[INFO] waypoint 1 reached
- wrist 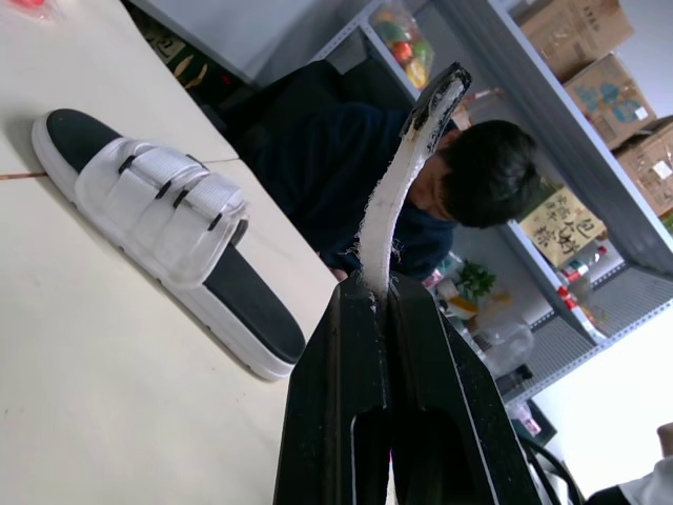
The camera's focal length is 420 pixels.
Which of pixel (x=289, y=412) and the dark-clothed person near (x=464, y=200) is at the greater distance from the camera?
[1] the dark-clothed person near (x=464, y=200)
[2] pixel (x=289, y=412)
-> 1
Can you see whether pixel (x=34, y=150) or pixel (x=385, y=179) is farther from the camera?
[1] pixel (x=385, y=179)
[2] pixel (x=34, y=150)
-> 2
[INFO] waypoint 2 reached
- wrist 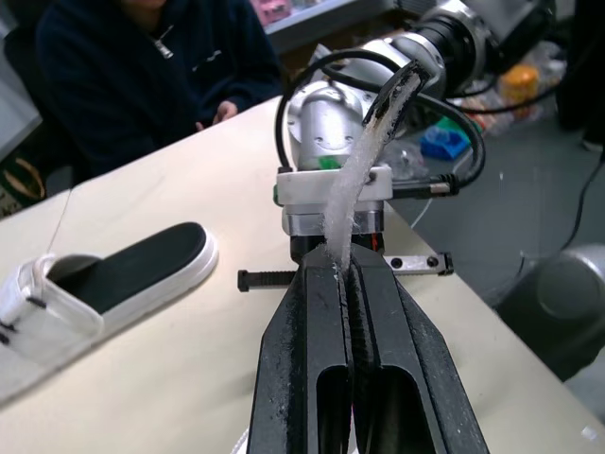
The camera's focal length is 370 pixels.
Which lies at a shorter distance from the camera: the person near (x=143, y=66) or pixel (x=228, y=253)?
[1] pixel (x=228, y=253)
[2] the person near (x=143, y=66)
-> 1
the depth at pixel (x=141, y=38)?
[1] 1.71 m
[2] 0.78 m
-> 2
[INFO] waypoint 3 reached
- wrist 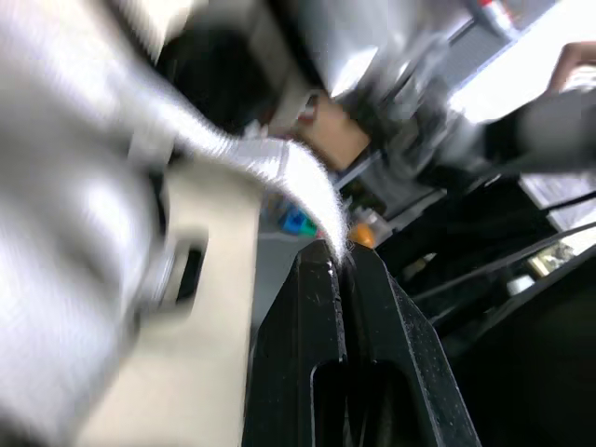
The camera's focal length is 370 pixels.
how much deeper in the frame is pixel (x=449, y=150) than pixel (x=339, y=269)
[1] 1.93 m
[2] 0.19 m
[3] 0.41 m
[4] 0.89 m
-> 2
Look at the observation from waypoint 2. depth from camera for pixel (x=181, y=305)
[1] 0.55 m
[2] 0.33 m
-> 2
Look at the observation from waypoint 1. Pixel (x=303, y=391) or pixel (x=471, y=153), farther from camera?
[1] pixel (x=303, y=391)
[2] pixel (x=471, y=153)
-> 2
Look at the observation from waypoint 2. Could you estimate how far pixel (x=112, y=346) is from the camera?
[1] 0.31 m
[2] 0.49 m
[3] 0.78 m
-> 1
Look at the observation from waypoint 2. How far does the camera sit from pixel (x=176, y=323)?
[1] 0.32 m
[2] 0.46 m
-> 1
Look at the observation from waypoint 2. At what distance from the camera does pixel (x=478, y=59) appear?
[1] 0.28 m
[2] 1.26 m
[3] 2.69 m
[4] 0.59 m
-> 1
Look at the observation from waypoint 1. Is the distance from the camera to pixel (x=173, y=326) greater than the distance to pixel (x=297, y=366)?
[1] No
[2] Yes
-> 2
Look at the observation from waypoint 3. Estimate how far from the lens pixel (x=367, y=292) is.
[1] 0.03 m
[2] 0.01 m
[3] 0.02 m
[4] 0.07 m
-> 4
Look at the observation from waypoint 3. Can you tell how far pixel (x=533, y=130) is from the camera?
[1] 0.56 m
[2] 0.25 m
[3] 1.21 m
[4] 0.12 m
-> 2
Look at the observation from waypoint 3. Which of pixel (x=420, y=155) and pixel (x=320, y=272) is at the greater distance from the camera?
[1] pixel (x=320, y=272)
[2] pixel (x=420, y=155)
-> 2
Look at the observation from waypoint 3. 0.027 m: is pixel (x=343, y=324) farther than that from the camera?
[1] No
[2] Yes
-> 2
